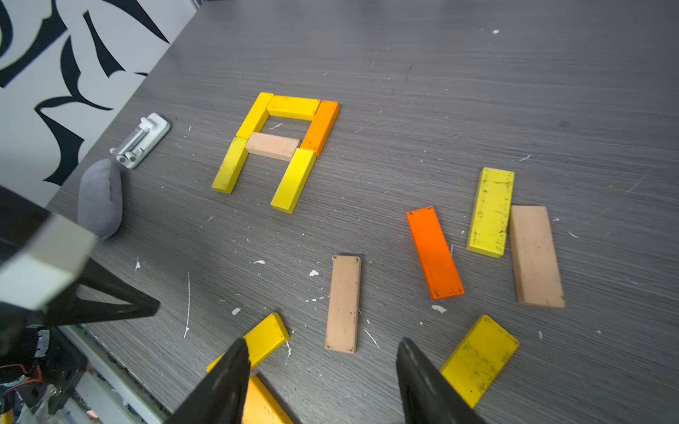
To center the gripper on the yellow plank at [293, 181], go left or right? Left.
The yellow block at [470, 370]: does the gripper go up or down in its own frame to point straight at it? Down.
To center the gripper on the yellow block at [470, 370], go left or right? Right.
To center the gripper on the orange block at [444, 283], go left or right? Right.
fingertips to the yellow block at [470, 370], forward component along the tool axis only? 6.3 cm.
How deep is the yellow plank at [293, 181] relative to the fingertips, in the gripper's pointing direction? 24.7 cm.
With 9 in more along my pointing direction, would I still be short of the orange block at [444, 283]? No.
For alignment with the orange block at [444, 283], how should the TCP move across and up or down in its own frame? Right by 11.0 cm and down by 7.0 cm.
